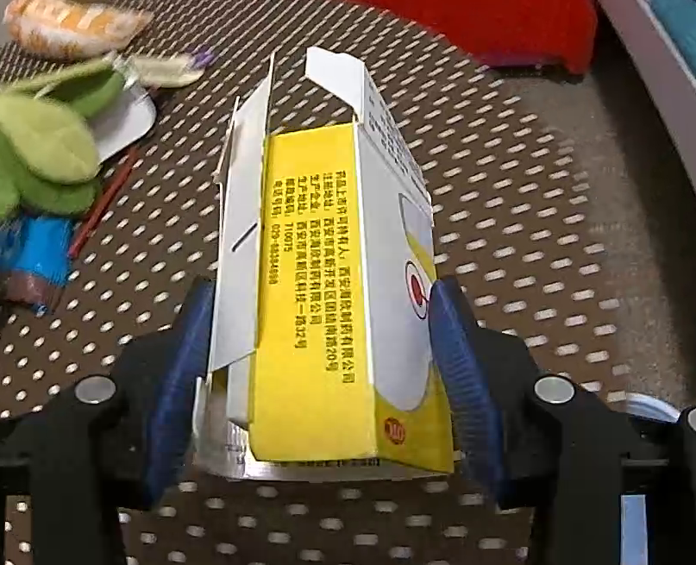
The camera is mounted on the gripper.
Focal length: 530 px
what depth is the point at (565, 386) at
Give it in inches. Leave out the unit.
3.3
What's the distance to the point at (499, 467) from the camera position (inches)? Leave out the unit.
2.9
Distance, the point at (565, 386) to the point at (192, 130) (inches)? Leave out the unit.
9.8
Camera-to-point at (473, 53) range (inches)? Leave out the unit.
50.2
